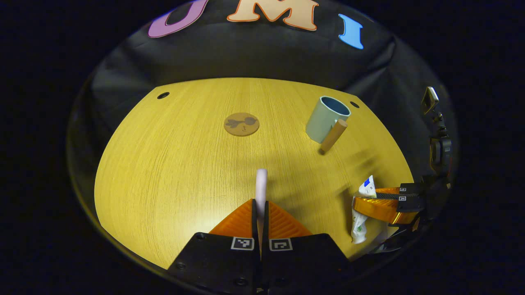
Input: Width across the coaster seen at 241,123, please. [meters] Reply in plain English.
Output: The coaster seen at 241,123 is approximately 0.072 meters in width.
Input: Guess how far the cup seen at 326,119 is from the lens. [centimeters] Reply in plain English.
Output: The distance from the camera to the cup seen at 326,119 is 21.5 centimeters.
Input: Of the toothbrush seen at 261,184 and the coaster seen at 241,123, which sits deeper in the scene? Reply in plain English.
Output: Seen from the camera, of the toothbrush seen at 261,184 and the coaster seen at 241,123 the further one is the coaster.
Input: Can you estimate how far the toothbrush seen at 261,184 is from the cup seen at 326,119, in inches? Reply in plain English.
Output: Measured in 3D, the distance from the cup seen at 326,119 to the toothbrush seen at 261,184 is 7.0 inches.
